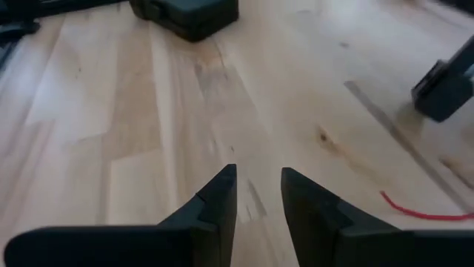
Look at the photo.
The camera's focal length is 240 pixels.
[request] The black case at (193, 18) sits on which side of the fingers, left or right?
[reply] Pretty sure it's left.
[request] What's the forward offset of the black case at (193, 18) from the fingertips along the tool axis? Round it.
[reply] Estimated 0.22 metres.
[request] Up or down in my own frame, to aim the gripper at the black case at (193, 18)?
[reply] Move the gripper up.
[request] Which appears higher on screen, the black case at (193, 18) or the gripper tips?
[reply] The black case at (193, 18) is higher in the photo.
